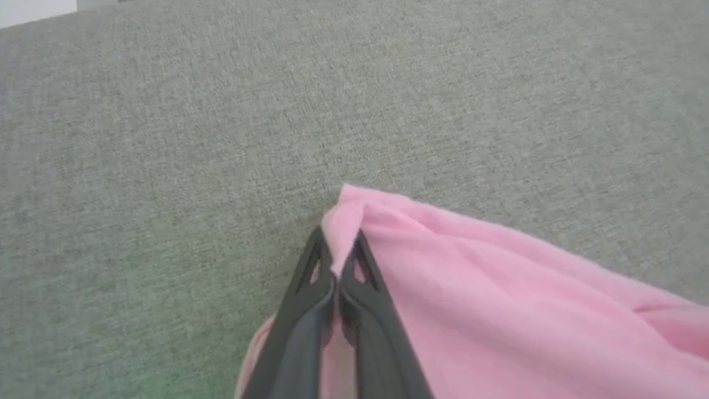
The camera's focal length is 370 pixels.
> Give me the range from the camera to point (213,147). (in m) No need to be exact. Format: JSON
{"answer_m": 0.10}
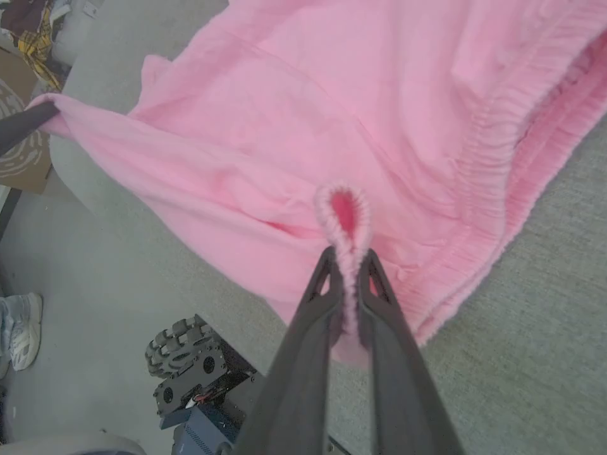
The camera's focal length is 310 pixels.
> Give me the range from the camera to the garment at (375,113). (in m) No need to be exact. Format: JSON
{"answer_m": 0.16}
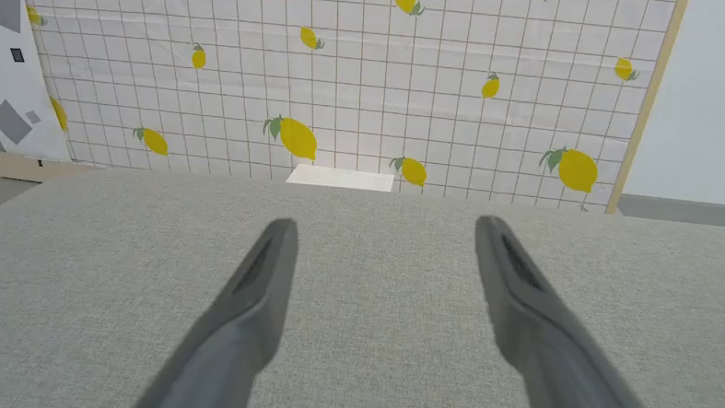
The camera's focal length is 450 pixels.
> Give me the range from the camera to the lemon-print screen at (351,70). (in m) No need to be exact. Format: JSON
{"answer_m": 0.84}
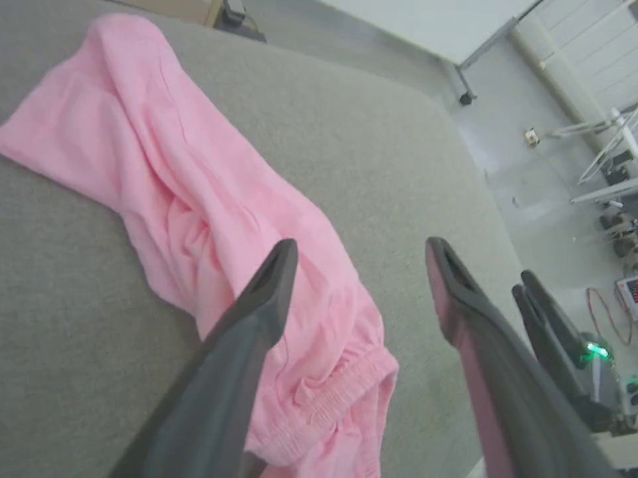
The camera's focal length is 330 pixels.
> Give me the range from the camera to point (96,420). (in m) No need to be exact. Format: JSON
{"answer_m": 0.16}
